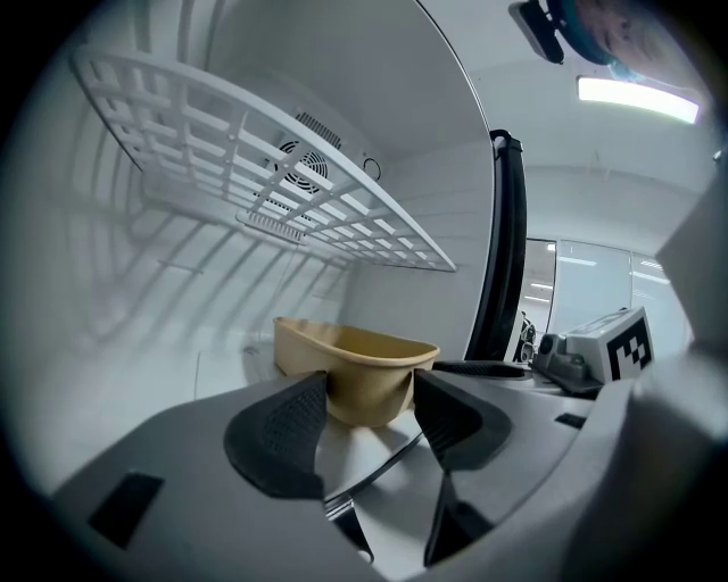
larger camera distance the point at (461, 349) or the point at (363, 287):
The point at (363, 287)
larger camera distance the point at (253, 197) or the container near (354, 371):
The point at (253, 197)
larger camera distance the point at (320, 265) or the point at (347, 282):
The point at (347, 282)
